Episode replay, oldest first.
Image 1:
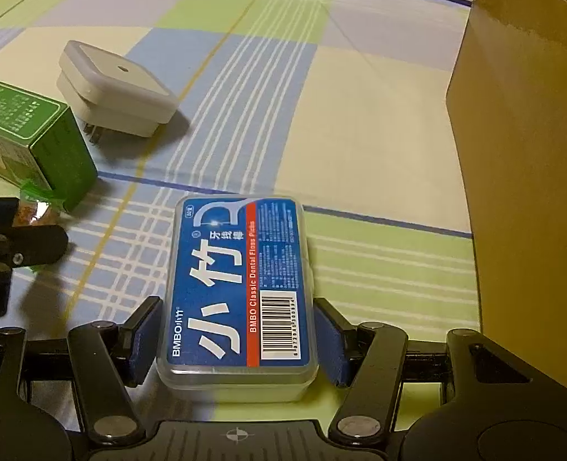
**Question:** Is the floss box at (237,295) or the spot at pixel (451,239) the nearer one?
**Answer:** floss box at (237,295)

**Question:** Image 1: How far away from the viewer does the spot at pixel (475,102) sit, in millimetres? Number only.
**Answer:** 218

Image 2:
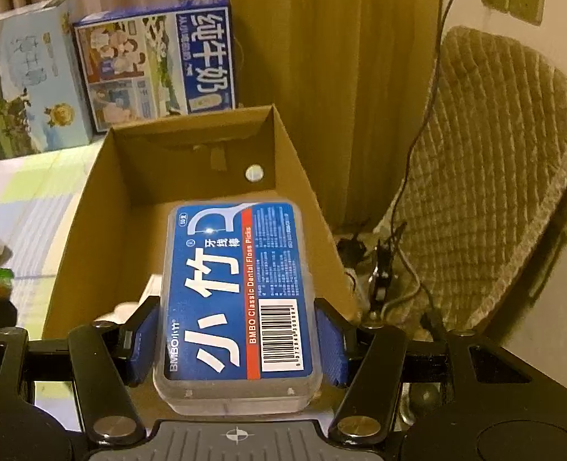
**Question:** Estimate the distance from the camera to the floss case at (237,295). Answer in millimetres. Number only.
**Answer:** 130

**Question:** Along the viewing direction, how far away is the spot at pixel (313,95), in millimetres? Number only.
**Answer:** 865

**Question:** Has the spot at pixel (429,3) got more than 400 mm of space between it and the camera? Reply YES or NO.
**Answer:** YES

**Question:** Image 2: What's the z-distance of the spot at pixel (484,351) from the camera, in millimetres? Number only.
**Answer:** 83

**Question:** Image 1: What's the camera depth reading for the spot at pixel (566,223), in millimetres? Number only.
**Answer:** 116

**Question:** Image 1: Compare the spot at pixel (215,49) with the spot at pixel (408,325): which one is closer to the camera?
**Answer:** spot at pixel (408,325)

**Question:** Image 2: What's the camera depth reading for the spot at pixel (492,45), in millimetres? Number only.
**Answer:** 615

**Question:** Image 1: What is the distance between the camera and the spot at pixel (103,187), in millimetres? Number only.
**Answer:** 211

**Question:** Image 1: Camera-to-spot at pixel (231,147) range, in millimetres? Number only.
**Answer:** 235

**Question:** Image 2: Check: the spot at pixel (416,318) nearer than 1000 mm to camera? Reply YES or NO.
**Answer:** YES

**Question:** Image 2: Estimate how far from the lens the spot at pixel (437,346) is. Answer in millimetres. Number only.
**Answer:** 93

